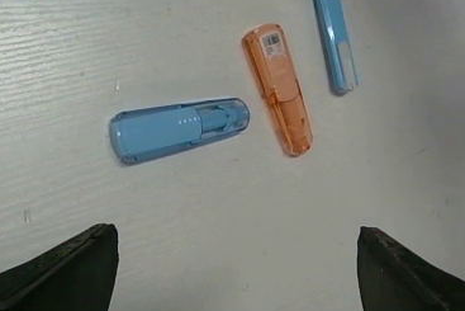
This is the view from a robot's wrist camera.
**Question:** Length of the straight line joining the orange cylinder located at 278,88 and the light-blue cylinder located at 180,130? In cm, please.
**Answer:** 7 centimeters

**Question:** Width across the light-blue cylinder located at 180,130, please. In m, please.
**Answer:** 0.03 meters

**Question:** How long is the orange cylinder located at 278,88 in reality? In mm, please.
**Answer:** 85 millimeters

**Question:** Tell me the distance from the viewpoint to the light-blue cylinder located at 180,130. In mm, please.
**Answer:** 277 millimeters

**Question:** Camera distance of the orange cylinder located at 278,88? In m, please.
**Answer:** 0.31 meters

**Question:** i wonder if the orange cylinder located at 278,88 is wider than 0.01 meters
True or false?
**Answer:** true

